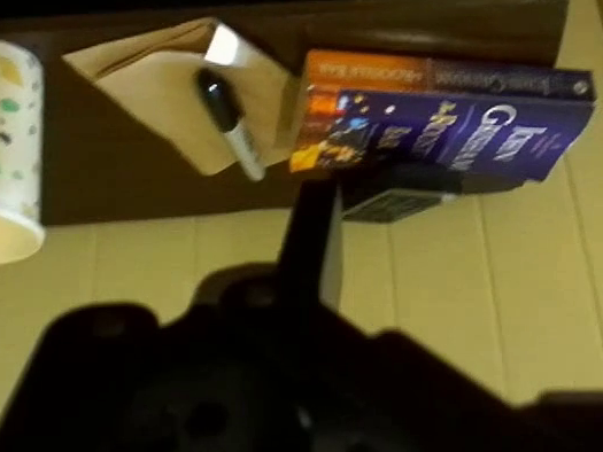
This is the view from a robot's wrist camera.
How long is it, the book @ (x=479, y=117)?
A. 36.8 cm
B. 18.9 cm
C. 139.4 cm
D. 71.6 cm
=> B
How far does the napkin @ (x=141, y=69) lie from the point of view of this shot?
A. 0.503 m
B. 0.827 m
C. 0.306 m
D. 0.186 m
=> A
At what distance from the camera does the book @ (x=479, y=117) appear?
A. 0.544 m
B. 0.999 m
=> A
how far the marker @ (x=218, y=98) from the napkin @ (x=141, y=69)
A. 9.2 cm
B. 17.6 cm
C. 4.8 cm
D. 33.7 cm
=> C
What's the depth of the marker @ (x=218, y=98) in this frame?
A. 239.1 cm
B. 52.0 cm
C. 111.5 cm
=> B
